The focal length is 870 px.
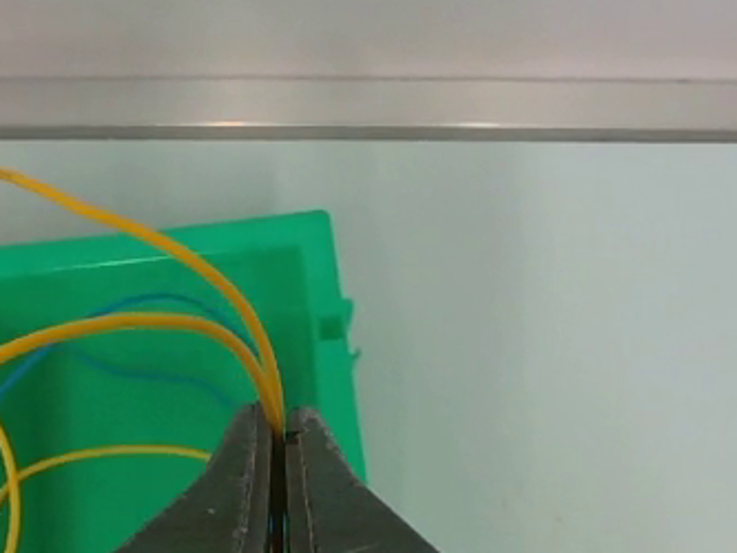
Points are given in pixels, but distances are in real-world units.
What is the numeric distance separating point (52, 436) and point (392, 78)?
0.649ft

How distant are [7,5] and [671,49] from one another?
0.252m

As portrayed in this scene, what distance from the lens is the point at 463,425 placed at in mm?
317

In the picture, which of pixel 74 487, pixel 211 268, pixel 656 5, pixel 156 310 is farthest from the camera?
pixel 656 5

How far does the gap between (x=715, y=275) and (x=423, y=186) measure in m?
0.115

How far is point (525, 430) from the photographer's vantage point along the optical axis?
1.044ft

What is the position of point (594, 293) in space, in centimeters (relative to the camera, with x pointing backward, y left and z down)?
(-33.5, -8.4, 0.7)

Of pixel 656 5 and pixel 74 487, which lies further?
pixel 656 5

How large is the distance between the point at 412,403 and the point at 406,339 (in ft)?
0.079

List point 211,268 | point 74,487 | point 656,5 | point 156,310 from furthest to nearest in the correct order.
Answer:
point 656,5
point 74,487
point 156,310
point 211,268

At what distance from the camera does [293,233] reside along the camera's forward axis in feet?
0.820

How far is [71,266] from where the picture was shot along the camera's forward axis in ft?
0.794

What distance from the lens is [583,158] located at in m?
0.351

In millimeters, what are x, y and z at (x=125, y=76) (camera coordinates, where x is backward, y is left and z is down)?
(-358, 102, -84)

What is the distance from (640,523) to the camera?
312 mm

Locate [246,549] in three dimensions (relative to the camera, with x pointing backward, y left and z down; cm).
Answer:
(-8.3, 1.2, 2.7)

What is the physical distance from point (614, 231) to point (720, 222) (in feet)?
0.137

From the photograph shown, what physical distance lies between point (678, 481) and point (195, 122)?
232 mm

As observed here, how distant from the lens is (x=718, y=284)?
34.0cm

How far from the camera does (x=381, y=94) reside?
1.196 feet

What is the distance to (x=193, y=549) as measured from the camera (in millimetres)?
82

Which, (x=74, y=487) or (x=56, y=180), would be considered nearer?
(x=74, y=487)

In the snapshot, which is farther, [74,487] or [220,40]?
[220,40]
